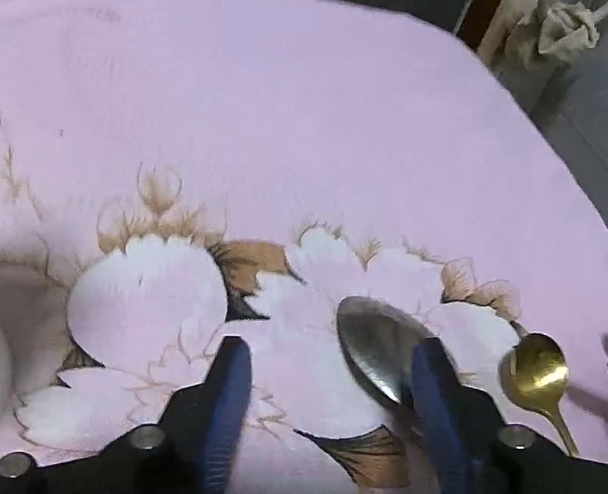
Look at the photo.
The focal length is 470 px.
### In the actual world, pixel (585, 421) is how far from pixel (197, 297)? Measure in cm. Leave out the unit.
15.3

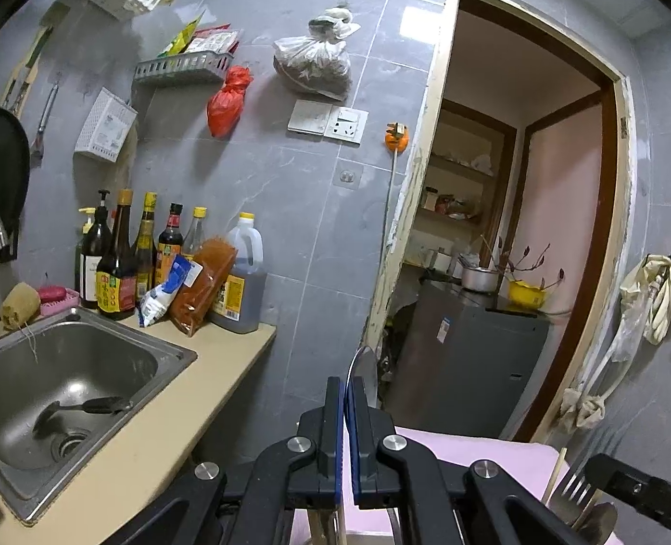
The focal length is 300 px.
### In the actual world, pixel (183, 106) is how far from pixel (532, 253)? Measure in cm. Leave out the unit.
171.2

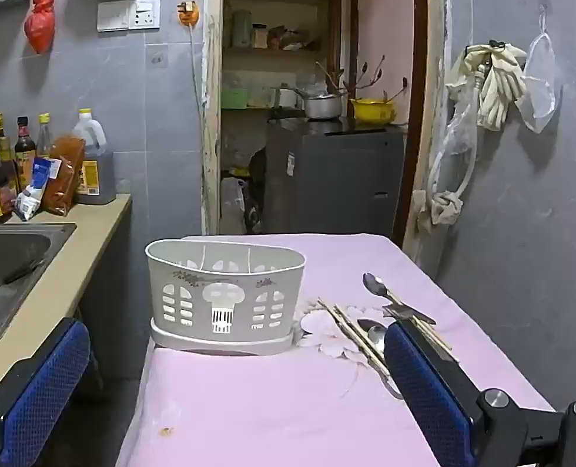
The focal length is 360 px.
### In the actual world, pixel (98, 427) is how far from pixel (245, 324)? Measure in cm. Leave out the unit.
96.8

